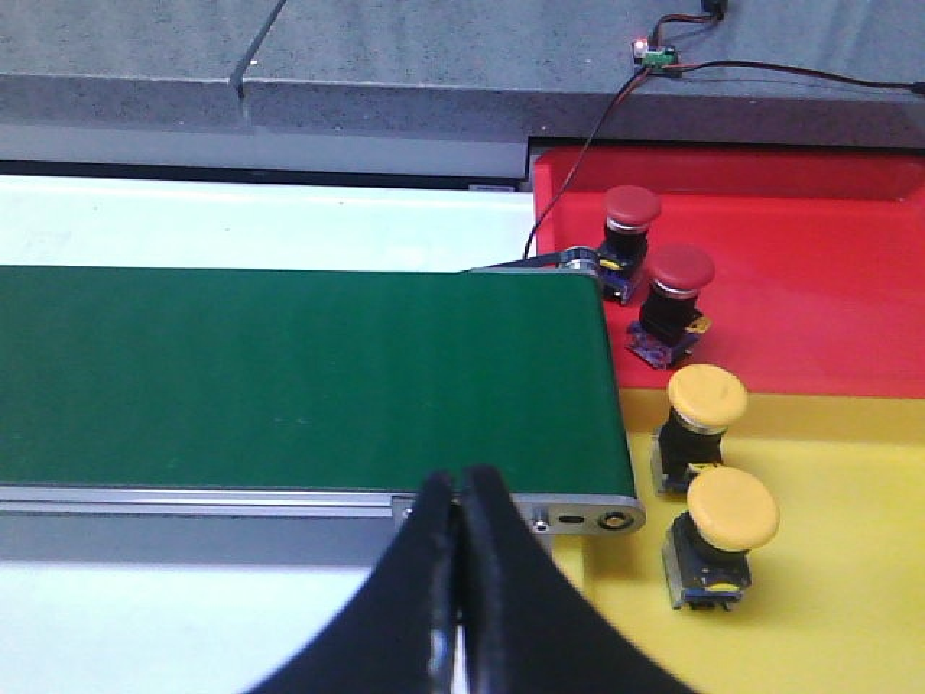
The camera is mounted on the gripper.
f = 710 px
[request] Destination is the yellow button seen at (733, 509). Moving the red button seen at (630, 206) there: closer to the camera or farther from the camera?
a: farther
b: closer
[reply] b
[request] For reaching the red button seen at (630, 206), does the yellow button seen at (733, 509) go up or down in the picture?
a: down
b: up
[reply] b
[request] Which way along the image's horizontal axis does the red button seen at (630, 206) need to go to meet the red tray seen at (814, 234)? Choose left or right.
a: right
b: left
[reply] a
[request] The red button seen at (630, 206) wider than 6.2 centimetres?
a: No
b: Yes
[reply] a
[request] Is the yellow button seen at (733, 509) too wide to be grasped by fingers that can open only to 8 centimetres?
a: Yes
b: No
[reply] b
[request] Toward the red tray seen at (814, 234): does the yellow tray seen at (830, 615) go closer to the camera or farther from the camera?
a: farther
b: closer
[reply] a
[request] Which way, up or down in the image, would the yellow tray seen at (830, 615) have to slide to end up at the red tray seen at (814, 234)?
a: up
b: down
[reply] a
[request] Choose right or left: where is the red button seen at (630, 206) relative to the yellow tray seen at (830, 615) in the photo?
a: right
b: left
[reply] b
